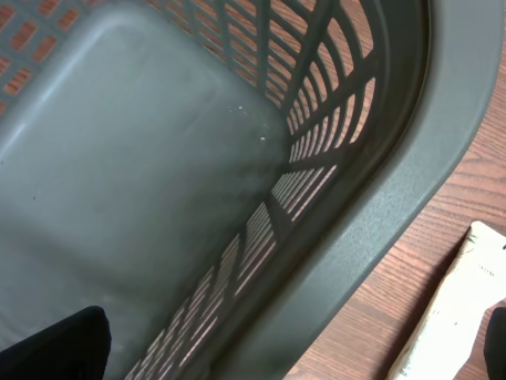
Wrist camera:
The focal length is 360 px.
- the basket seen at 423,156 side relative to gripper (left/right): right
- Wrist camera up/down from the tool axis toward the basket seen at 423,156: up
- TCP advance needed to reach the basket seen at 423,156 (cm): 1.4
